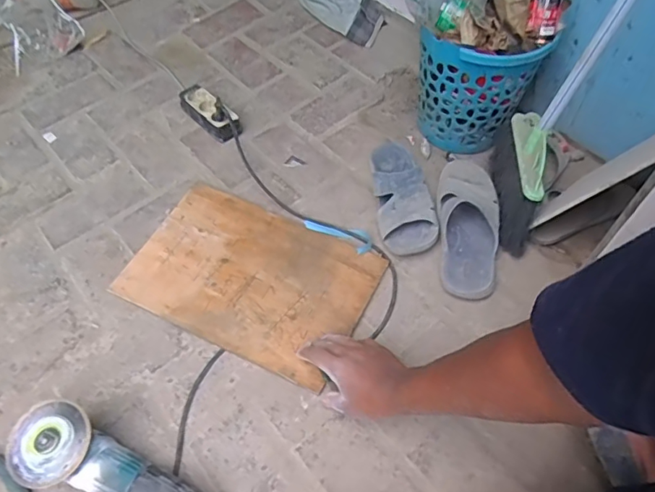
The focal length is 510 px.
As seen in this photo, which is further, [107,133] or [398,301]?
[107,133]

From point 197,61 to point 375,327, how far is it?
2.537ft

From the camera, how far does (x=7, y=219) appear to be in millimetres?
959

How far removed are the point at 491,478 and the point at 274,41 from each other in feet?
3.426

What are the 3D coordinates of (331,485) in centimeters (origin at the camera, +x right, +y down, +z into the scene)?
(0.5, 31.7, 67.2)

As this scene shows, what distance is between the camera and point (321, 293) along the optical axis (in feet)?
2.739

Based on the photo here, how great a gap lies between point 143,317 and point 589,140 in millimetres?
919

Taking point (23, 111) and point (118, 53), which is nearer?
point (23, 111)

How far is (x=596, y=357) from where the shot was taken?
0.942 ft

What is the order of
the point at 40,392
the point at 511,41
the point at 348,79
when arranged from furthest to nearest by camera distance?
1. the point at 348,79
2. the point at 511,41
3. the point at 40,392

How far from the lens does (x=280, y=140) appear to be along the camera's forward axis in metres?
1.041

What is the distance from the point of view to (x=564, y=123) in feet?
3.409

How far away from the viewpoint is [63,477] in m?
0.623

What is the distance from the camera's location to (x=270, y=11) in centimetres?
129.7

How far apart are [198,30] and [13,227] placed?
0.649m

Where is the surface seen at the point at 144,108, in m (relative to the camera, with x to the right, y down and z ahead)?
(-0.405, -0.303, 1.120)

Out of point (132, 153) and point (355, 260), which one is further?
point (132, 153)

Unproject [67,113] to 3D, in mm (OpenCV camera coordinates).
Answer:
(-578, -293, 1126)

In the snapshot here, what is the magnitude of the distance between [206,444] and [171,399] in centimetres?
9.2

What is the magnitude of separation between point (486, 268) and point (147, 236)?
0.602 m

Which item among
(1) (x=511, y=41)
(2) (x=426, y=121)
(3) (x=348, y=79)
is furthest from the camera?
(3) (x=348, y=79)

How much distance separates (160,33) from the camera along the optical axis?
1298 mm

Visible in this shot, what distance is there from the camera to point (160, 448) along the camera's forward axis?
72.0cm
